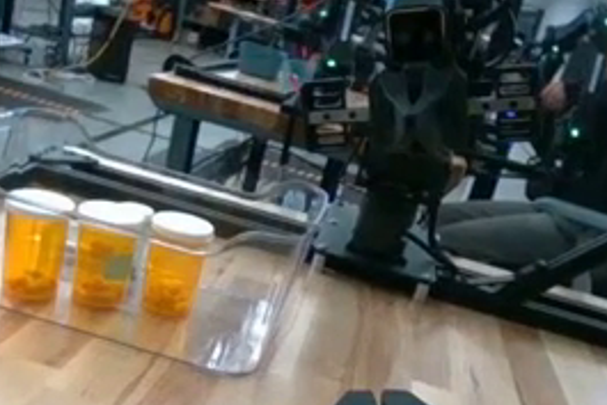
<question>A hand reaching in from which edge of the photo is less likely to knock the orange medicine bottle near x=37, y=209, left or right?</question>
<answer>right</answer>
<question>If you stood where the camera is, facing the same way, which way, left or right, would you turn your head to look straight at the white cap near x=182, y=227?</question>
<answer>left</answer>
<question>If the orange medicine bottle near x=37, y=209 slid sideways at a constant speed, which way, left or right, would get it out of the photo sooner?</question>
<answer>left</answer>
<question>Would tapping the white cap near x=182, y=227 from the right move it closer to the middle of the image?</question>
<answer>no</answer>
